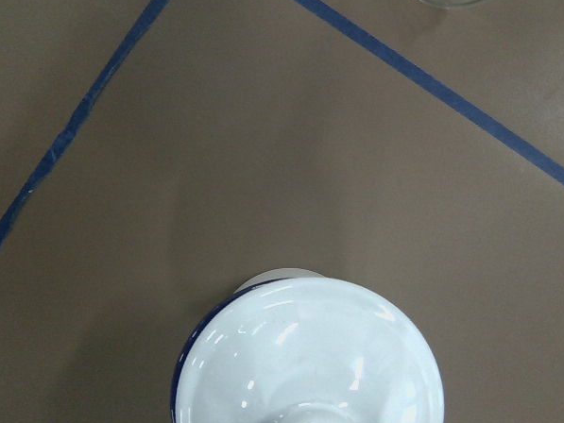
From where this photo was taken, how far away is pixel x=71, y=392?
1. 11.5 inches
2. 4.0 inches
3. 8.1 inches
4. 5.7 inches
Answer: 1
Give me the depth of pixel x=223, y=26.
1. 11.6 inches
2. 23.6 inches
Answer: 1
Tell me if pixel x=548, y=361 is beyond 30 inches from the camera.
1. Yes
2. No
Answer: 2
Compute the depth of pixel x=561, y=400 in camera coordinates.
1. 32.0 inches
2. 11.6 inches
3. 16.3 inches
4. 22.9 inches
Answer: 2
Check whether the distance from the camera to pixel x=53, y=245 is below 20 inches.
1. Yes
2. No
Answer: 1
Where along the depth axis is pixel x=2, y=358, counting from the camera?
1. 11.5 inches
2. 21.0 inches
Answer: 1
